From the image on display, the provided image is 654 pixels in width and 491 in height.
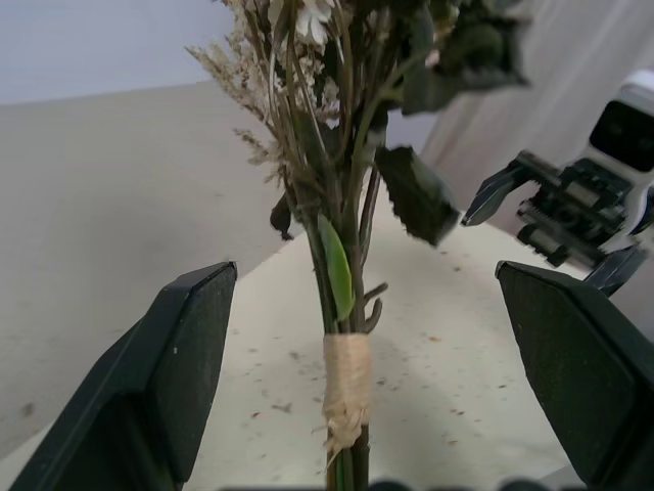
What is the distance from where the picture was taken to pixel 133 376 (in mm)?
61

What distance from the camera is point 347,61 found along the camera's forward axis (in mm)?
118

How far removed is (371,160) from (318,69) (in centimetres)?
3.2

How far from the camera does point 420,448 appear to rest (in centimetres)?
30.0

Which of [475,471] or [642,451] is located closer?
[642,451]

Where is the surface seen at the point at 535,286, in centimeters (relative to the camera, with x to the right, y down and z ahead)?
(4.6, 0.9, 8.8)

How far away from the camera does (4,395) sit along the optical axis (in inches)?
9.34

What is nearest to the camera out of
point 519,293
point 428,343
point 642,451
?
point 642,451

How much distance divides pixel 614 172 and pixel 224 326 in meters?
0.267

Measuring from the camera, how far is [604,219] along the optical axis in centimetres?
25.2

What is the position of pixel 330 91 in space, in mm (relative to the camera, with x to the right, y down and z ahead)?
(1, -48, 123)

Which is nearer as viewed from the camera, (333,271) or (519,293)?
(519,293)

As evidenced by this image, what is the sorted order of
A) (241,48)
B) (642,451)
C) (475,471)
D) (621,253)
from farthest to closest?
(475,471) > (621,253) > (241,48) > (642,451)

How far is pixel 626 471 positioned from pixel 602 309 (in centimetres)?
2.6

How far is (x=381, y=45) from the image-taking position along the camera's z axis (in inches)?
4.48

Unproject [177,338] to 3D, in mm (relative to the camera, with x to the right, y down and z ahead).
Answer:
(-25, 15, 68)

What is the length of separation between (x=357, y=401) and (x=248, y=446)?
0.171 metres

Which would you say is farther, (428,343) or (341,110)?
(428,343)

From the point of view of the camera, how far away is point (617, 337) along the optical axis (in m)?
0.066

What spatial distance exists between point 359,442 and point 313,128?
0.316ft

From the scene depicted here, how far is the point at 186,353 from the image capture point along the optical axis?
72mm

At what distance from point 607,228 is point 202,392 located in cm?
26.9

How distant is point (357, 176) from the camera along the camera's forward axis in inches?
5.12
